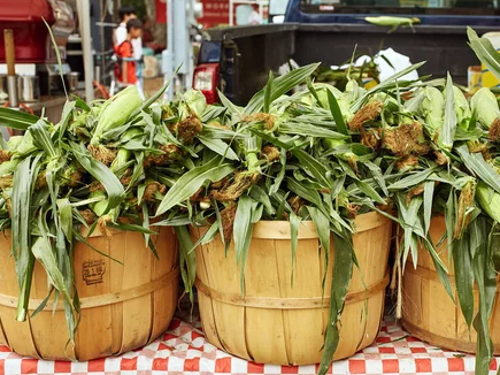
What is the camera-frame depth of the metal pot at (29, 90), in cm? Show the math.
Edges: (28, 75), (28, 102)
True size across the line of sight ≈ 16.7 cm
Size in the image = 102 - 75 = 27 px
Focal length ≈ 750 px
Distance from the camera = focal length × true size / size in the image = 750 × 16.7 / 27 = 463.9 cm
